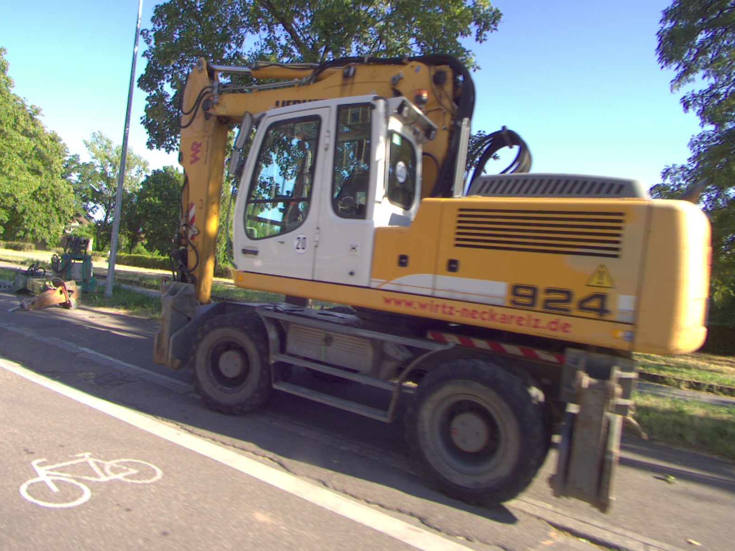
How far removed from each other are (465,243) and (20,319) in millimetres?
9315

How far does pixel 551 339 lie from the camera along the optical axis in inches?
135

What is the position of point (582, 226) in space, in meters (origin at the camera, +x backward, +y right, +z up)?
(-3.32, 1.52, 0.33)

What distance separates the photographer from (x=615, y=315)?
318 cm

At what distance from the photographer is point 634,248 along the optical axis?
124 inches

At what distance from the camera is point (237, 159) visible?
4.92m

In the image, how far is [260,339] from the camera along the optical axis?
467 centimetres

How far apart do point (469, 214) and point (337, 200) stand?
1282 mm

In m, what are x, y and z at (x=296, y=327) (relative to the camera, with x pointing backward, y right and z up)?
(-4.51, -0.71, -0.51)

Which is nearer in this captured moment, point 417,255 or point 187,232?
point 417,255

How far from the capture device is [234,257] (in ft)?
16.1

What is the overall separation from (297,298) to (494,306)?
194 cm

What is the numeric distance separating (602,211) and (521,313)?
874 mm

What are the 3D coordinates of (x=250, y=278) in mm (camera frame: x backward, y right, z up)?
(-4827, -1269, -25)

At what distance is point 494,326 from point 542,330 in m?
0.34

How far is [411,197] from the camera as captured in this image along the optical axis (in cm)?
488

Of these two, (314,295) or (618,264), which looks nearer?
(618,264)

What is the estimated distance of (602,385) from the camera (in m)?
3.16

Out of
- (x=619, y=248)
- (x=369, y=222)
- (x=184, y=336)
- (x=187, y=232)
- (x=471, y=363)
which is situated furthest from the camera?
(x=187, y=232)

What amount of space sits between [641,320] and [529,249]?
2.79 feet

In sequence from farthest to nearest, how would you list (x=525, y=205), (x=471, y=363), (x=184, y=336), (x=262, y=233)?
(x=184, y=336) → (x=262, y=233) → (x=471, y=363) → (x=525, y=205)

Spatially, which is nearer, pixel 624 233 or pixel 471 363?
pixel 624 233

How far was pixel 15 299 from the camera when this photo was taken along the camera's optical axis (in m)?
11.2
